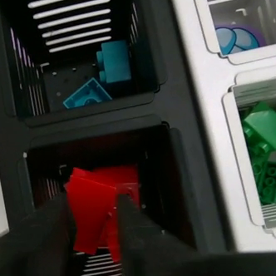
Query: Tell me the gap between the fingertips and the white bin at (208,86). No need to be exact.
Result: about 8 cm
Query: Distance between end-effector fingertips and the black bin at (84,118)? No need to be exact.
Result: about 4 cm
